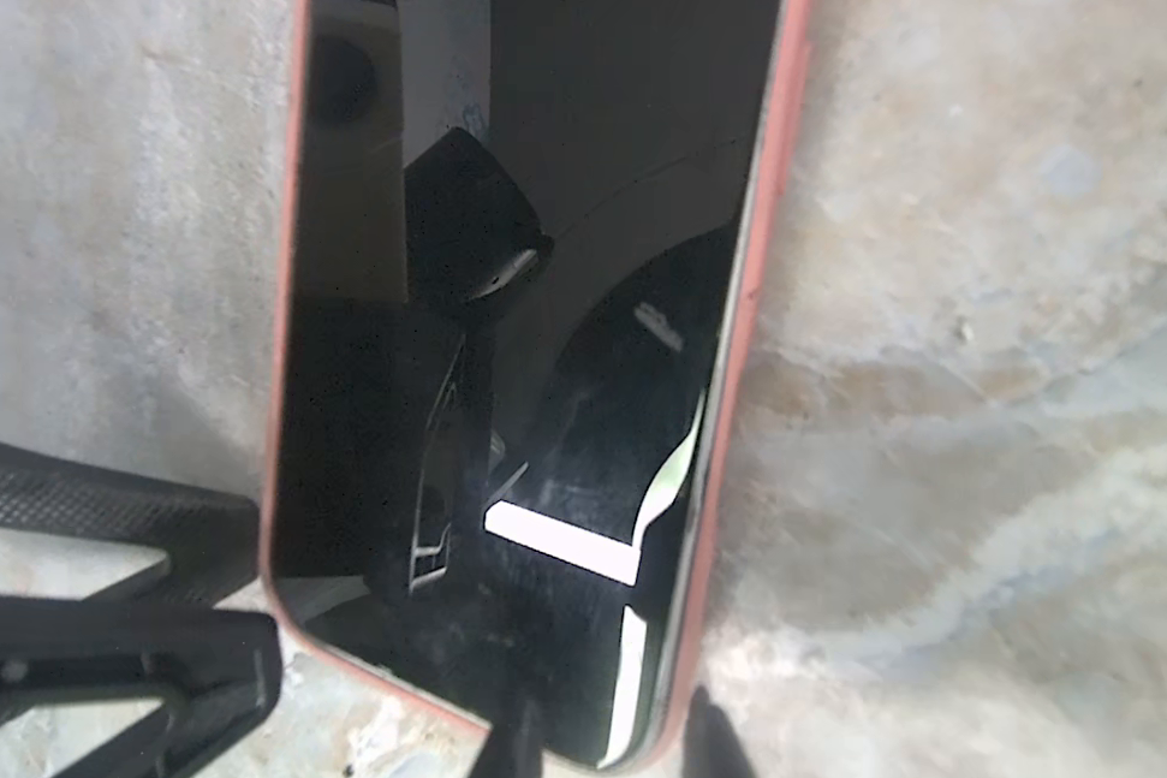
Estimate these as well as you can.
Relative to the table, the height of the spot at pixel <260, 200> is 0 mm.
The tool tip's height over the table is 33 mm.
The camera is 113 mm above the table.
